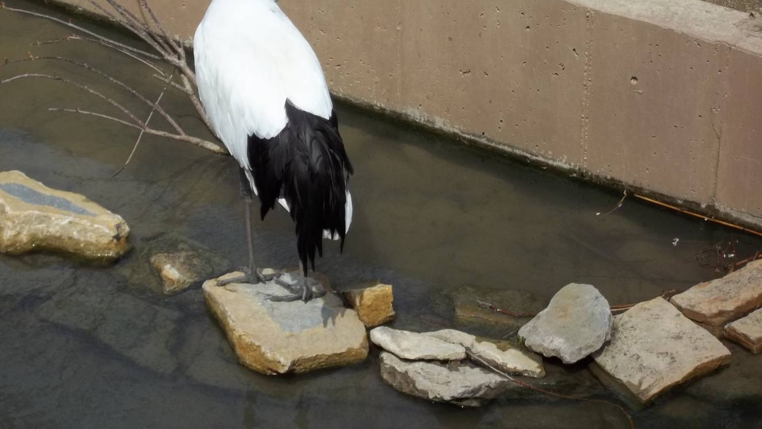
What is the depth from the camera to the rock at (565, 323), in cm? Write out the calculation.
Opposite edges: (532, 351), (596, 288)
Real size across the line of sight ≈ 23.7 cm
Size in pixels = √((596 - 532)² + (351 - 288)²) = 90 px
Focal length ≈ 2540 px
Distance from the camera = focal length · real size / size in pixels = 2540 · 23.7 / 90 = 668.9 cm
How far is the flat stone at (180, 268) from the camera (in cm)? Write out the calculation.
Opposite edges: (135, 240), (223, 273)
Real size across the line of sight ≈ 25.6 cm
Size in pixels = √((223 - 135)² + (273 - 240)²) = 94 px
Distance from the camera = focal length · real size / size in pixels = 2540 · 25.6 / 94 = 691.7 cm
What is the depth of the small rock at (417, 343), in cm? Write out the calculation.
Opposite edges: (369, 338), (466, 355)
Real size across the line of sight ≈ 24.9 cm
Size in pixels = √((466 - 369)² + (355 - 338)²) = 98 px
Distance from the camera = focal length · real size / size in pixels = 2540 · 24.9 / 98 = 645.4 cm
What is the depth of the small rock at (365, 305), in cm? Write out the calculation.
Opposite edges: (343, 300), (393, 300)
Real size across the line of sight ≈ 13.5 cm
Size in pixels = 393 - 343 = 50 px
Distance from the camera = focal length · real size / size in pixels = 2540 · 13.5 / 50 = 685.8 cm
